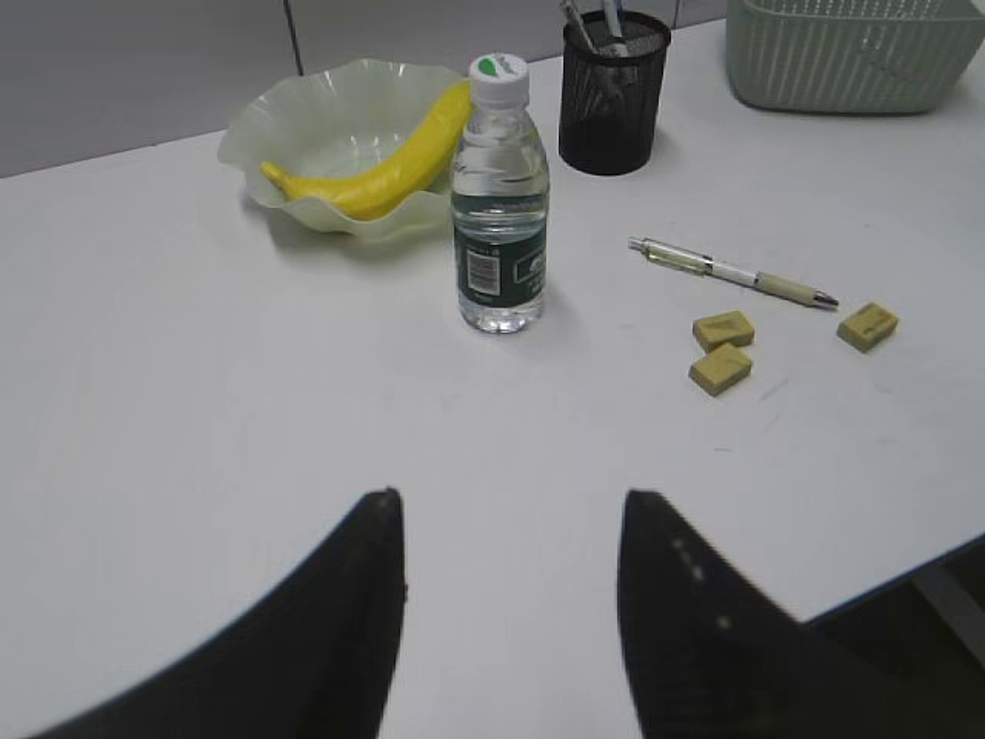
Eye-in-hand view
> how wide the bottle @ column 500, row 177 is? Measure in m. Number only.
0.054
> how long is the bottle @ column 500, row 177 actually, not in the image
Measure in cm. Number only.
17.0
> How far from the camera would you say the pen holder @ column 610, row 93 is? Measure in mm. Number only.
571
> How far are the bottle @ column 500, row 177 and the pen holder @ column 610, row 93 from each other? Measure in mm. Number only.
202
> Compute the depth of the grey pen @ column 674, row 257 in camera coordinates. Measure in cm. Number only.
53.8
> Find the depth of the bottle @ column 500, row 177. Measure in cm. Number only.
41.4
